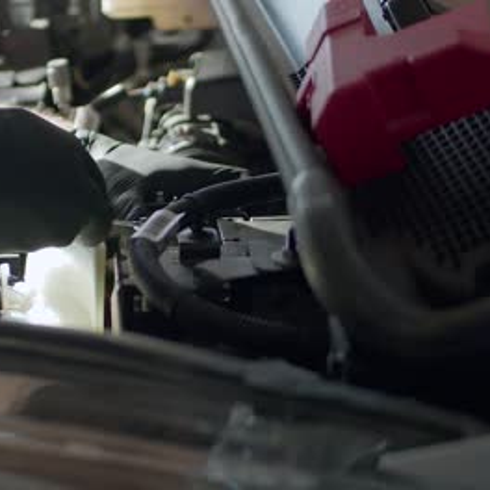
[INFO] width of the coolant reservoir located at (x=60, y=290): 0.08 m.
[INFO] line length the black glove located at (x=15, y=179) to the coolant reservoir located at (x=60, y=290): 0.10 m.
